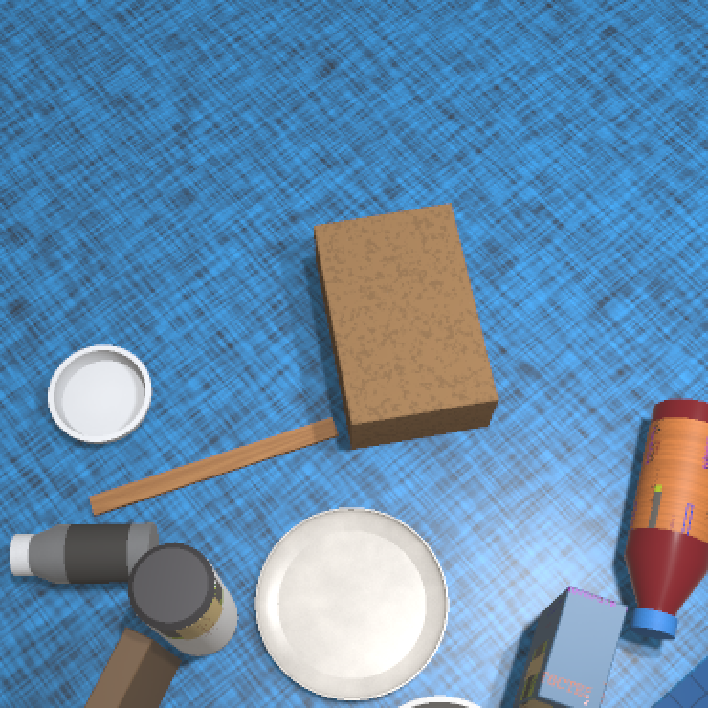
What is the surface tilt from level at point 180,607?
About 1°.
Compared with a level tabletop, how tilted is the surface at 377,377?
About 0°.
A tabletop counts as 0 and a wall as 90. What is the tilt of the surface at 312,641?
About 0°.
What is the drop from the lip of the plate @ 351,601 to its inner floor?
About 0.8 cm.
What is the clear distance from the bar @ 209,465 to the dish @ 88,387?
About 3.4 cm.
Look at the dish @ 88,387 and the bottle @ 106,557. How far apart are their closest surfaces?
About 6.4 cm.
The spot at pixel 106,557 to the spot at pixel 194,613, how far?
About 13.2 cm.
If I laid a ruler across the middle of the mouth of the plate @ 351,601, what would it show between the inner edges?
About 13.4 cm.
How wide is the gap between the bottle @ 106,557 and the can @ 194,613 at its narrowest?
About 1.4 cm.
